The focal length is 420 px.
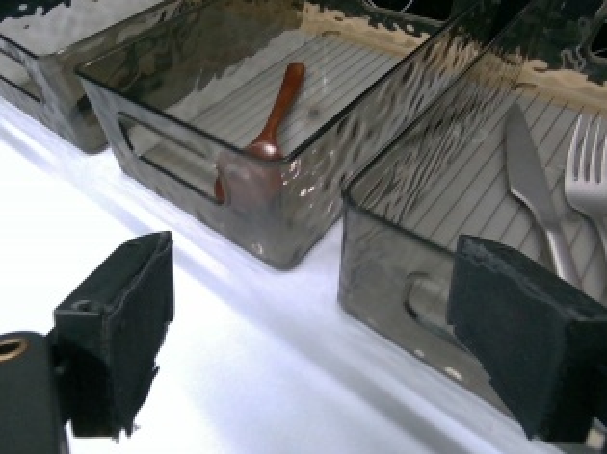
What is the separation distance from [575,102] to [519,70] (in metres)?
0.045

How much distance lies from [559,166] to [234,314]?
221 millimetres

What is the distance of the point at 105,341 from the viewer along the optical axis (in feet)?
0.201

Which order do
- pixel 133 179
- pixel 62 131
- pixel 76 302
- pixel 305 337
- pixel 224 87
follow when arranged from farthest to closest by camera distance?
pixel 224 87, pixel 62 131, pixel 133 179, pixel 305 337, pixel 76 302

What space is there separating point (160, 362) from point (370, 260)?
0.110m

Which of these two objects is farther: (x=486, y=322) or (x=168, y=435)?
(x=168, y=435)

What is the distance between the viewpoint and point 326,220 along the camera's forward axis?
23.3cm

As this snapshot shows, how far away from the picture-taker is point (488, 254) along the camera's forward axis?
0.090 metres

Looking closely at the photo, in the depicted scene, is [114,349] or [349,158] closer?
[114,349]

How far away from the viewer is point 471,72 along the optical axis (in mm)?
222

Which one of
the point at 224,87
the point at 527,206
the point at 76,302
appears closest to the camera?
the point at 76,302

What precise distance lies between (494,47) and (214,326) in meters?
0.212

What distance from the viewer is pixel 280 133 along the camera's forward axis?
0.999 ft

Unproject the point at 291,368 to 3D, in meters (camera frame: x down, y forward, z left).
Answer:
(0.064, 0.191, 0.006)

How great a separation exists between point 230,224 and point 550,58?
26.5cm

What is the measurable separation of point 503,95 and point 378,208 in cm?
18.9

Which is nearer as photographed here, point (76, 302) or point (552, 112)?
point (76, 302)

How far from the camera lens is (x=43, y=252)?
0.780 ft

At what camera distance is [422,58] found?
236mm

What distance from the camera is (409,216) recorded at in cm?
24.9

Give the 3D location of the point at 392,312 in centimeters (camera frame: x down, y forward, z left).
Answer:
(3.6, 18.1, -3.7)

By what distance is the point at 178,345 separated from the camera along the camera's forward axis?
0.652 feet

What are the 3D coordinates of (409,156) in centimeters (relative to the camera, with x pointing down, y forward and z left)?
(-3.3, 20.0, -4.9)
